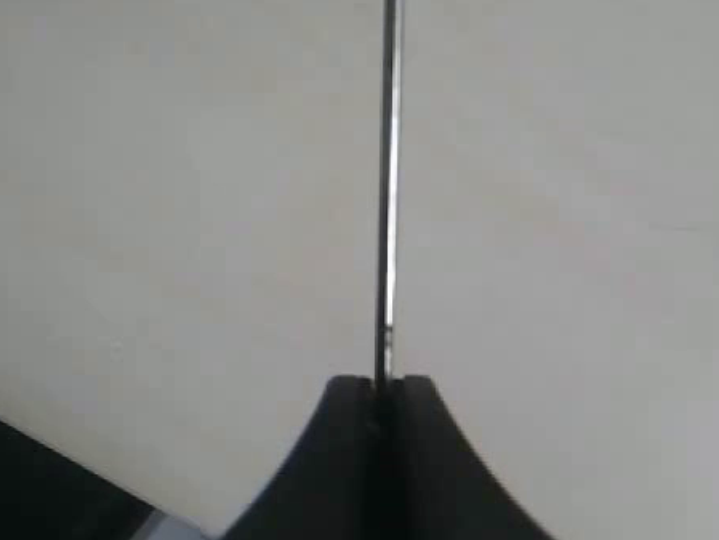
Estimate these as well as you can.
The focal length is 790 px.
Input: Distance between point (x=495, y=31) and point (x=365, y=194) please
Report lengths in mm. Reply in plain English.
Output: About 81 millimeters apart.
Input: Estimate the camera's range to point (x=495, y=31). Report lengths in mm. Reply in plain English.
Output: Looks like 301 millimeters.
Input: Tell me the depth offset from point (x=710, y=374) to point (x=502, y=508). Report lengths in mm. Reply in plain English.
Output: Around -232 millimeters, I think.
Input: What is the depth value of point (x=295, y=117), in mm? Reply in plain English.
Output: It's 303 millimeters away.
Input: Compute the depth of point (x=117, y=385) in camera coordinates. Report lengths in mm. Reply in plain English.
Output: Maybe 311 millimeters.
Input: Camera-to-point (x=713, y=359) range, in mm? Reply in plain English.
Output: The camera is 314 millimeters from point (x=713, y=359).
